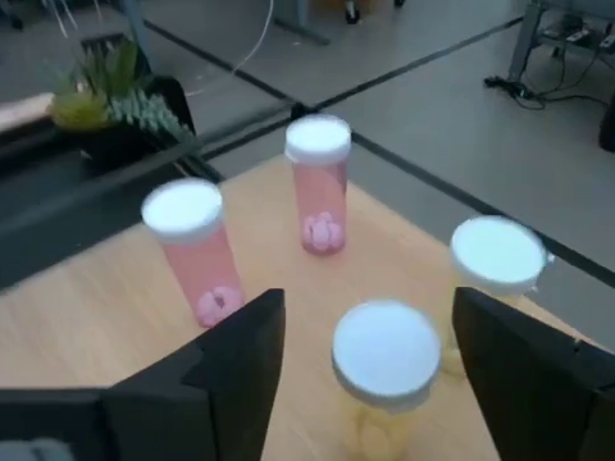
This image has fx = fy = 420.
The offset in depth of the spot at pixel (208, 82) relative to the spot at pixel (260, 436) is 100.7 in.
The Euclidean distance from the spot at pixel (208, 82) to the spot at pixel (383, 414) measures 110.0 in.
The 3D distance between the spot at pixel (37, 117) and the spot at pixel (332, 258) comes to 22.4 in.
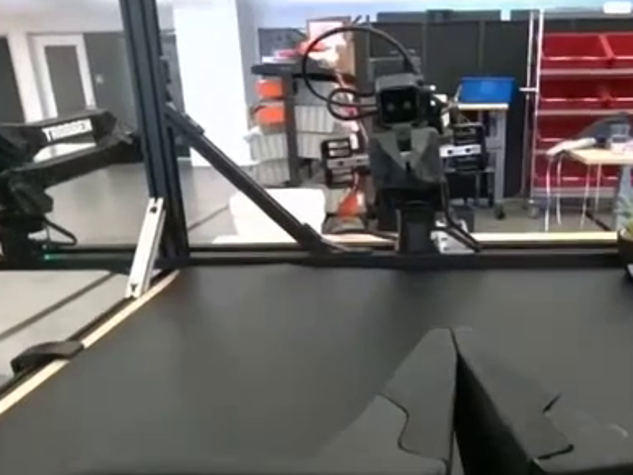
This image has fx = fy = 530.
The offset in depth of the spot at pixel (314, 181) relative to the spot at pixel (116, 331) is 93.9 in.
The Euclidean distance from the spot at pixel (174, 161) to the spot at pixel (199, 443) measures 18.5 in.
The 3D distance between the spot at pixel (441, 108) and the spot at pixel (116, 331) comes to 17.6 in.
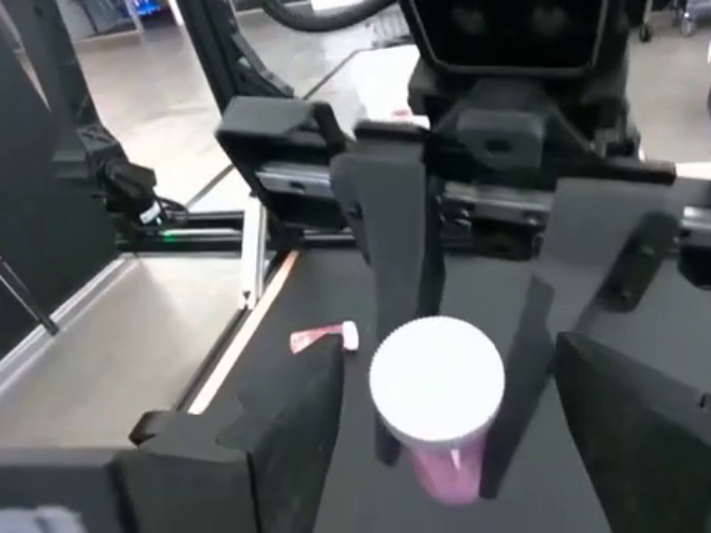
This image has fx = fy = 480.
The offset in depth of the spot at pixel (323, 133) relative to the spot at pixel (619, 487) is 3.0 in.
The Euclidean distance from the spot at pixel (443, 116) to the spot at pixel (529, 373) measures 3.2 in.
The 3D distance between the spot at pixel (619, 487) and the spot at pixel (110, 65) comes to 225.0 in.
